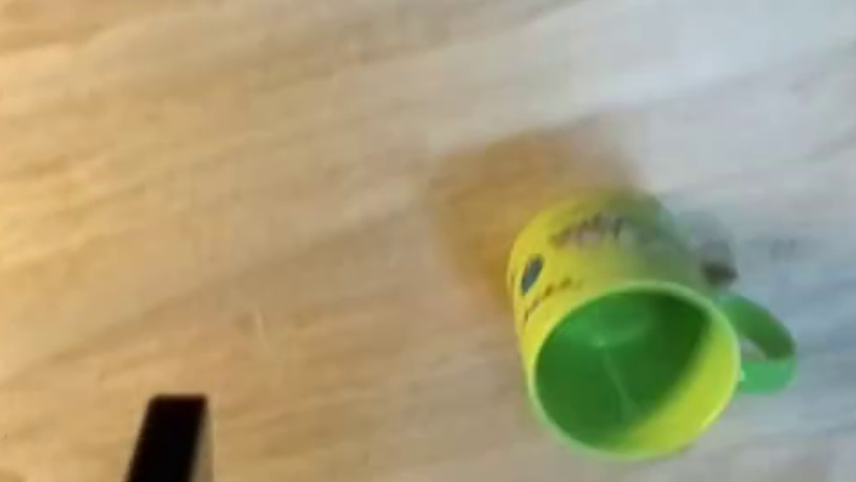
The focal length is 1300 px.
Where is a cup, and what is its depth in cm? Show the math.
Location: (642, 341)
Endpoints: (520, 232), (713, 420)
Size in pixels = √((713 - 520)² + (420 - 232)²) = 269 px
Real size ≈ 11.7 cm
Depth = focal length × real size / size in pixels = 1300 × 11.7 / 269 = 56.5 cm
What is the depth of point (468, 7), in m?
0.56
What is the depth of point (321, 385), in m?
0.64
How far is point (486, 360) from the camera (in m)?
0.64
